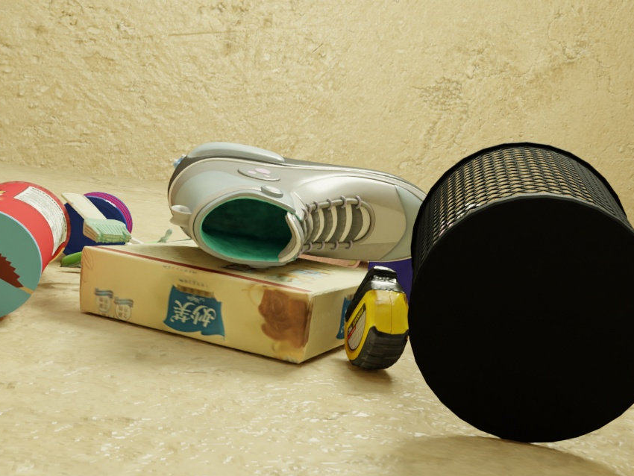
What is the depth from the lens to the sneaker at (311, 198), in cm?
58.2
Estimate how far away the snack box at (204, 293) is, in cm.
57.9
